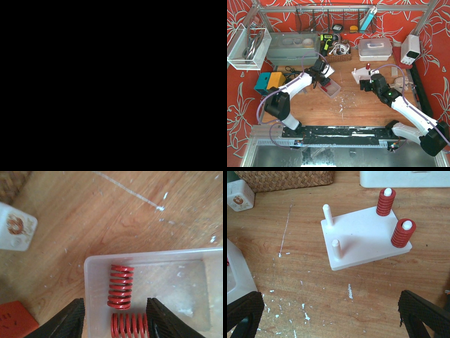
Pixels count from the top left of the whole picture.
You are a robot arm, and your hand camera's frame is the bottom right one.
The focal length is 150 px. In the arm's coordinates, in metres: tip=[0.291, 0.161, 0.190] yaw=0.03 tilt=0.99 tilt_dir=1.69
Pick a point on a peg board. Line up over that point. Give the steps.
Peg board: pixel (364, 237)
Where the gripper would land: (345, 316)
Offset right in the picture ~ 0.046 m
Offset up in the picture ~ 0.147 m
Picture right, in the arm's axes = (cos(yaw), sin(yaw)) = (cos(0.03), sin(0.03)) = (1.000, 0.030)
Picture up, in the arm's axes = (-sin(yaw), cos(yaw)) = (-0.030, 1.000)
Move = offset right * picture right + offset up * picture up = 0.046 * (1.000, 0.030) + 0.147 * (-0.030, 1.000) = (0.042, 0.148) m
Target = tip + move = (0.291, 0.161) + (0.042, 0.148) = (0.333, 0.309) m
Distance to move = sqrt(0.042**2 + 0.148**2) = 0.154 m
Already lined up (within 0.02 m)? 0.154 >= 0.02, so no
